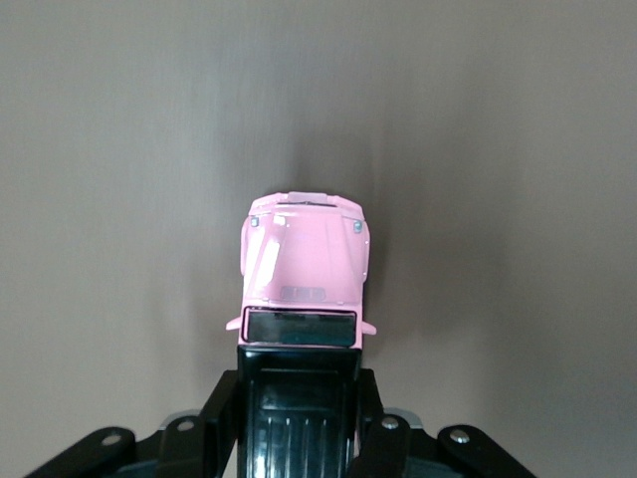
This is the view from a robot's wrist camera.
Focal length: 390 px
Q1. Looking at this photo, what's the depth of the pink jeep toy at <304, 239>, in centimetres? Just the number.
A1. 13.4

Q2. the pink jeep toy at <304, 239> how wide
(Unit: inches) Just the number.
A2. 1.8

